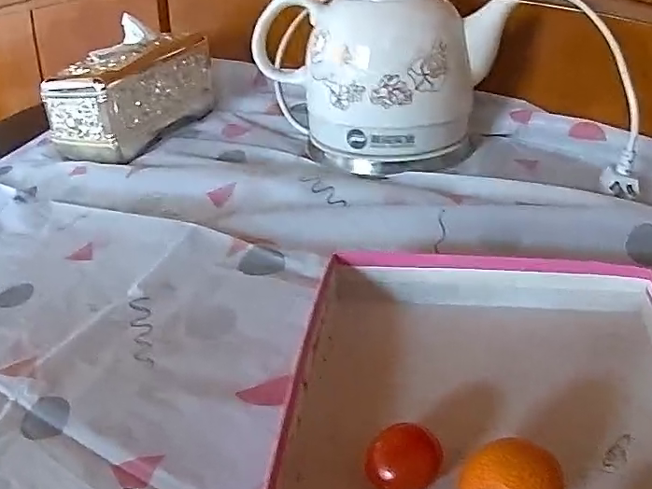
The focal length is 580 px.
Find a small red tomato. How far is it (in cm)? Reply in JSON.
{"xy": [404, 458], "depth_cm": 21.6}
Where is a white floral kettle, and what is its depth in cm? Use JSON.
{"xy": [384, 75], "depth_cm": 42.4}
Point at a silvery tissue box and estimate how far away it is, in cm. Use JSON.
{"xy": [126, 107], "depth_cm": 49.5}
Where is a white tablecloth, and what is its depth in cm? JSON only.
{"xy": [52, 317], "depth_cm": 31.9}
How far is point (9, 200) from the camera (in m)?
0.451
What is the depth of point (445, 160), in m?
0.489
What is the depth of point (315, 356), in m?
0.268
